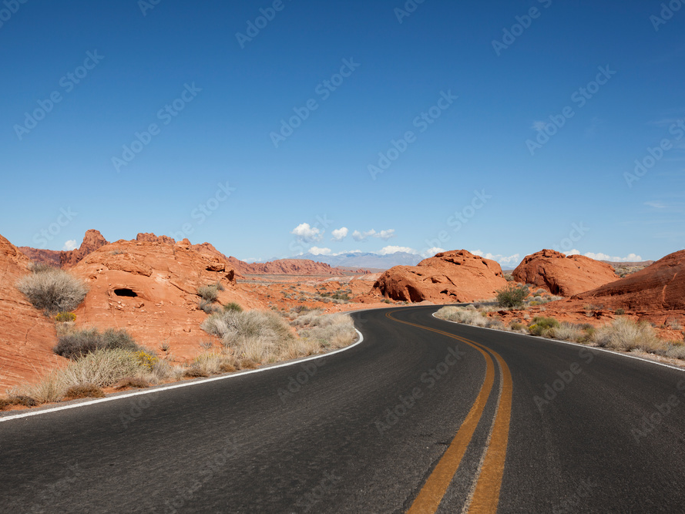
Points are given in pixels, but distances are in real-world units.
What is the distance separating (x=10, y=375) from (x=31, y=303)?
485 centimetres

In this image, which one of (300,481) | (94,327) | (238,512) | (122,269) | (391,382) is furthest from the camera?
(122,269)

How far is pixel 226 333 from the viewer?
14.3m

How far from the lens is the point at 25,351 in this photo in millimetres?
8942

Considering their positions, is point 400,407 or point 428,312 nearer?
point 400,407

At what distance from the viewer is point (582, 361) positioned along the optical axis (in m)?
10.3

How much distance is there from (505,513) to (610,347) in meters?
14.5

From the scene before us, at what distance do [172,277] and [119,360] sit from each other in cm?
1087

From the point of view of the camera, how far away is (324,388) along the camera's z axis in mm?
6735

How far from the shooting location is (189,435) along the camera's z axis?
418 centimetres

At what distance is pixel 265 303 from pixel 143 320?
14946mm

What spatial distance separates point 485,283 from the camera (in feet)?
222

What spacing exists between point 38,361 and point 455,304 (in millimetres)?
51378

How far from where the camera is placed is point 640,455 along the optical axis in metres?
3.75

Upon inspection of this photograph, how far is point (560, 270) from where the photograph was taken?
2514 inches

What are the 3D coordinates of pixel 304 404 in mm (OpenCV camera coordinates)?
(-515, 2048, 5572)

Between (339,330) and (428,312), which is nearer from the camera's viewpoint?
(339,330)

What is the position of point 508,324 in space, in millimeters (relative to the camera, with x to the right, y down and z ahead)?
(10458, 4247, 24889)

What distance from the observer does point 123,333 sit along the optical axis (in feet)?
37.2

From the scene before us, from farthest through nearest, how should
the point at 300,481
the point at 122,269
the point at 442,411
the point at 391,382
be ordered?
the point at 122,269
the point at 391,382
the point at 442,411
the point at 300,481

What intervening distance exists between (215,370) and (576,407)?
657cm

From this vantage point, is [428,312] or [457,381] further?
[428,312]

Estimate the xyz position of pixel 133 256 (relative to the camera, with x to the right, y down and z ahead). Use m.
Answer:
(-8.79, -0.02, 17.34)
